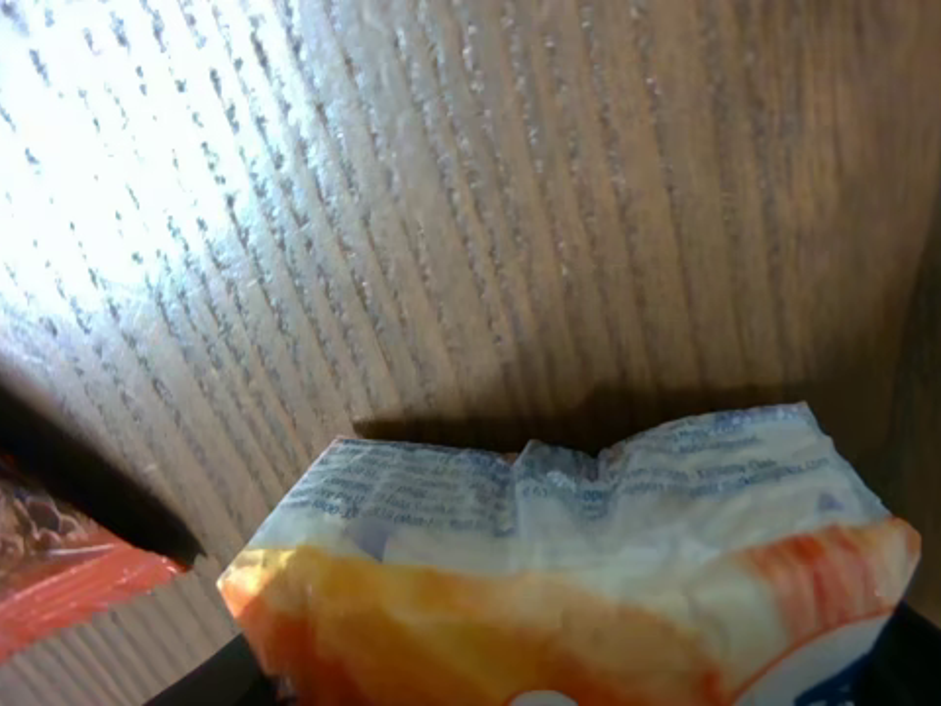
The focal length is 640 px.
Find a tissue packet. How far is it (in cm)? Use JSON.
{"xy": [669, 571], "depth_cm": 6.1}
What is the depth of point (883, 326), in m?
0.078
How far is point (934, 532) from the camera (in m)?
0.092
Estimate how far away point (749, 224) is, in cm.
7.2
